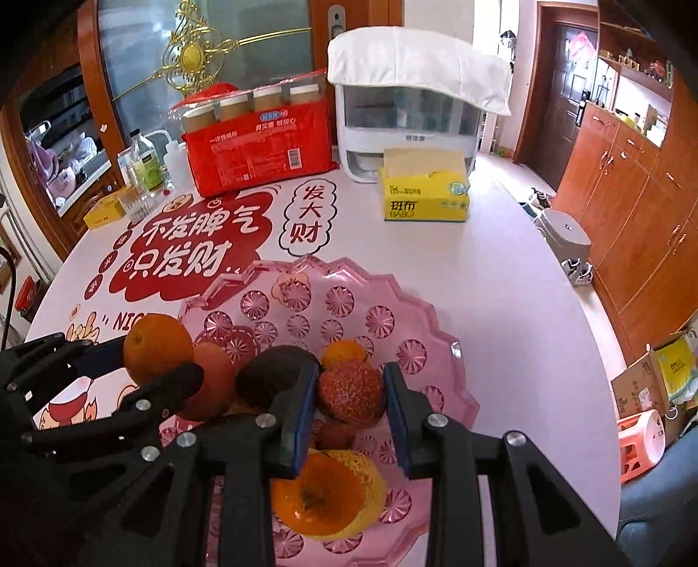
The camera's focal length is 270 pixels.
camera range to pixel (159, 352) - 11 centimetres.
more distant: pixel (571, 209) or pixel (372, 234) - Pixel (571, 209).
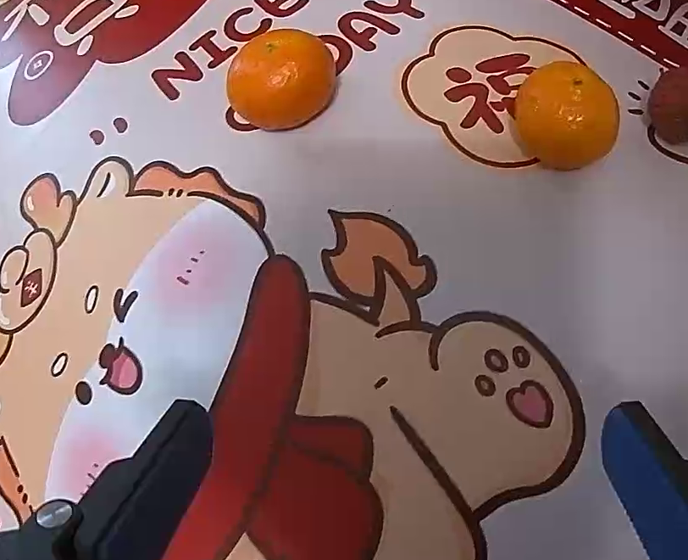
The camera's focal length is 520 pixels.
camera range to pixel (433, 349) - 17 centimetres.
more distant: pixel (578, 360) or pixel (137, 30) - Pixel (137, 30).
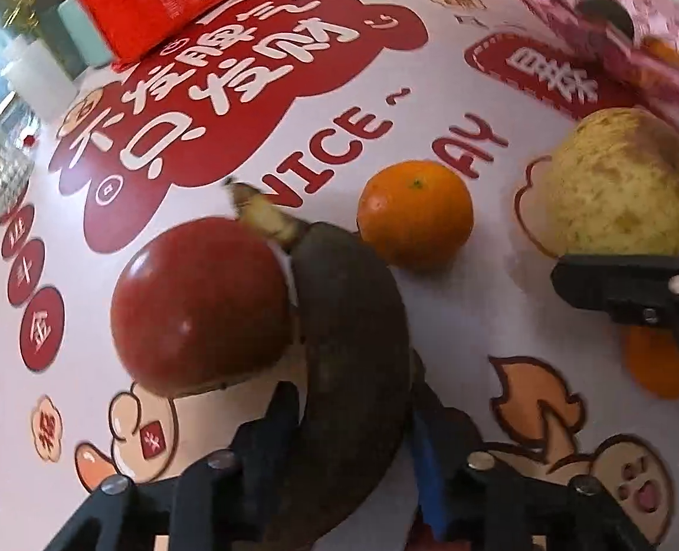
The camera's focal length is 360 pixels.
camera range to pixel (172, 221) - 19 centimetres.
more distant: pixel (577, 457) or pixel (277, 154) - Pixel (277, 154).
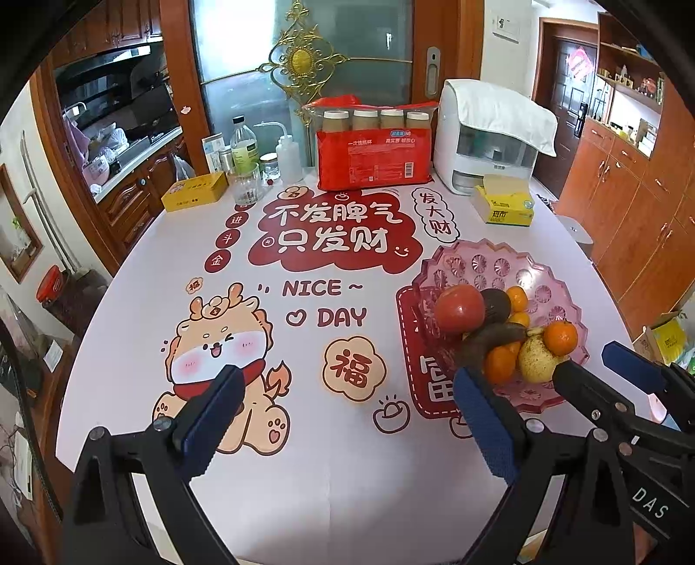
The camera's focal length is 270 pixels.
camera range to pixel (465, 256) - 38 centimetres.
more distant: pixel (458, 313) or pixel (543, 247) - Pixel (543, 247).
